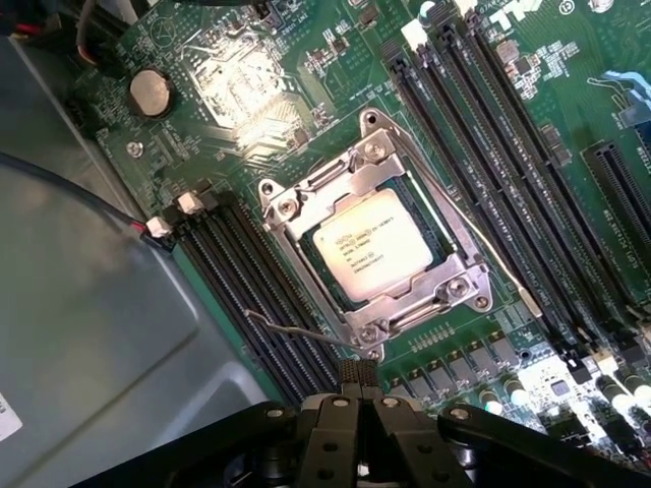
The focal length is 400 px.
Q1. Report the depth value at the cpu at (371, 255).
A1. Around 17.1 cm

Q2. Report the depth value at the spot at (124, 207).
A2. Around 19.1 cm

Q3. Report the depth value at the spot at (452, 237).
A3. Around 16.6 cm

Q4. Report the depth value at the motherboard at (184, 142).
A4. Around 18.6 cm

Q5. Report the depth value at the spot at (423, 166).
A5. Around 14.9 cm

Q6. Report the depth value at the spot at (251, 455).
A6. Around 9.3 cm

